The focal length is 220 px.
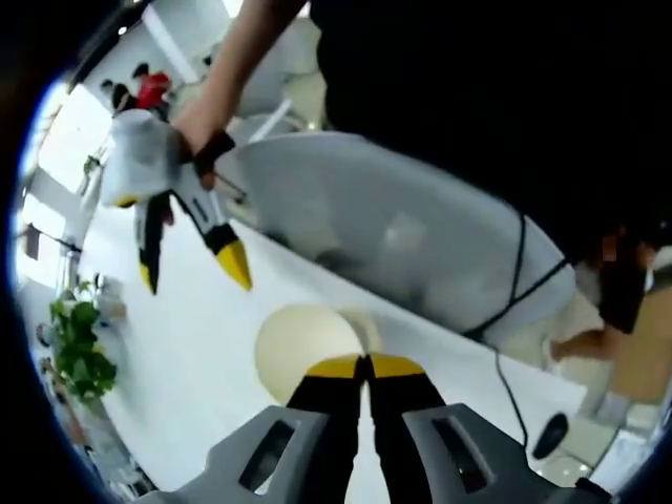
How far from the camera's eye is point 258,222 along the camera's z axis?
346 millimetres

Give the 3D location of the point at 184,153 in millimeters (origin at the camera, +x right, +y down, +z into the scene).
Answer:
(-161, -96, 142)

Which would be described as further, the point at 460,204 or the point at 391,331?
the point at 391,331

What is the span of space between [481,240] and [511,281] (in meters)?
0.059

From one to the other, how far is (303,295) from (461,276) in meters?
0.217

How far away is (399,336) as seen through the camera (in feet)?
0.949

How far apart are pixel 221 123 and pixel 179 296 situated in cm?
37.3

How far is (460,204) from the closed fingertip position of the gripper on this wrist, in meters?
0.150

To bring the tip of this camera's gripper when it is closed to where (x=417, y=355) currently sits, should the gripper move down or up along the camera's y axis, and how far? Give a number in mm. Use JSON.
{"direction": "down", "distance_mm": 83}

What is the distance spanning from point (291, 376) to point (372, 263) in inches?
8.10

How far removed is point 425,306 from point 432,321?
3.6cm

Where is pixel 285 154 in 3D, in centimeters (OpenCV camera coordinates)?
(-8.5, -11.9, 22.9)

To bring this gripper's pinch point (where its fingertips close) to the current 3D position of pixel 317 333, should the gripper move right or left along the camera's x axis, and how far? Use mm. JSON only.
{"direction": "left", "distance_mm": 20}

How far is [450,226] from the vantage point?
0.202 m

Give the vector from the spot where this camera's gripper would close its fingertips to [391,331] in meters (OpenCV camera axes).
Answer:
(0.047, 0.049, 0.168)

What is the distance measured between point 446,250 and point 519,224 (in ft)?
0.272

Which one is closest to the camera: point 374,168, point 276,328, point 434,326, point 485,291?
point 276,328

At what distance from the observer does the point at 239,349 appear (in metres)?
0.308

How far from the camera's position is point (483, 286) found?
22.4 centimetres

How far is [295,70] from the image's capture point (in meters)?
1.434

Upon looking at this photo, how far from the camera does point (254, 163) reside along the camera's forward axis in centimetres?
25.5

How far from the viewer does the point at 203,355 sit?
0.312 meters

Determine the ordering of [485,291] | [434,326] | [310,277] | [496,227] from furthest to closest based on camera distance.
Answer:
[310,277], [434,326], [485,291], [496,227]

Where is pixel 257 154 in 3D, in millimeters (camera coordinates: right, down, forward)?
(-129, -132, 243)

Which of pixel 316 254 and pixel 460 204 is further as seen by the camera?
pixel 316 254

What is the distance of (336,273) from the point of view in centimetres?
34.4

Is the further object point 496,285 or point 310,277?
point 310,277
